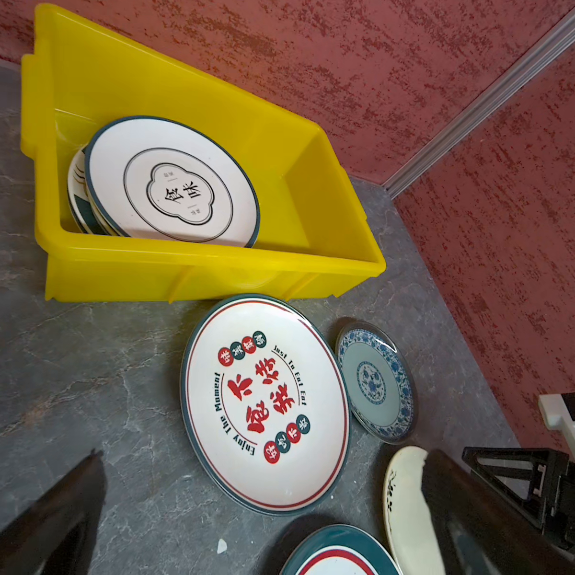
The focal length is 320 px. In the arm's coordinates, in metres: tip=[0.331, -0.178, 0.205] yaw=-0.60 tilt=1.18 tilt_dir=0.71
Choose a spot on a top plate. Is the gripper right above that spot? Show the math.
Top plate: pixel (170, 188)
Going straight down, the gripper lands at: (112, 515)
Offset right in the image ≈ -0.020 m (measured parallel to the ground, though from here the point appears right of the landing spot)
Offset up in the image ≈ 0.266 m
Image right, in the arm's axes = (cos(yaw), sin(yaw)) = (cos(-0.60), sin(-0.60)) = (0.825, -0.565)
Image up, in the arm's axes = (-sin(yaw), cos(yaw)) = (0.565, 0.825)
Move = offset right · image right + offset up · image up = -0.020 · (0.825, -0.565) + 0.266 · (0.565, 0.825) = (0.134, 0.231) m
New position = tip + move = (0.331, -0.178) + (0.134, 0.231) = (0.465, 0.053) m
Distance to move = √(0.134² + 0.231²) = 0.267 m
Lined up (within 0.02 m)? 0.267 ≥ 0.02, so no
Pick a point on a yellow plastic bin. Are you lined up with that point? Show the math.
Yellow plastic bin: pixel (93, 78)
Going straight down, the gripper lands at: (112, 515)
Offset right in the image ≈ -0.121 m
Offset up in the image ≈ 0.347 m
Image right, in the arm's axes = (cos(yaw), sin(yaw)) = (cos(-0.60), sin(-0.60)) = (0.825, -0.565)
Image up, in the arm's axes = (-sin(yaw), cos(yaw)) = (0.565, 0.825)
Move = offset right · image right + offset up · image up = -0.121 · (0.825, -0.565) + 0.347 · (0.565, 0.825) = (0.096, 0.355) m
New position = tip + move = (0.331, -0.178) + (0.096, 0.355) = (0.427, 0.177) m
Distance to move = √(0.096² + 0.355²) = 0.368 m
Lined up (within 0.02 m)? 0.368 ≥ 0.02, so no
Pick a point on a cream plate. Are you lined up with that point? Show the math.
Cream plate: pixel (407, 513)
Going straight down, the gripper lands at: (112, 515)
Offset right in the image ≈ 0.322 m
Offset up in the image ≈ 0.007 m
Image right, in the arm's axes = (cos(yaw), sin(yaw)) = (cos(-0.60), sin(-0.60)) = (0.825, -0.565)
Image up, in the arm's axes = (-sin(yaw), cos(yaw)) = (0.565, 0.825)
Move = offset right · image right + offset up · image up = 0.322 · (0.825, -0.565) + 0.007 · (0.565, 0.825) = (0.270, -0.176) m
New position = tip + move = (0.331, -0.178) + (0.270, -0.176) = (0.601, -0.354) m
Distance to move = √(0.270² + (-0.176)²) = 0.322 m
Lined up (within 0.02 m)? 0.322 ≥ 0.02, so no
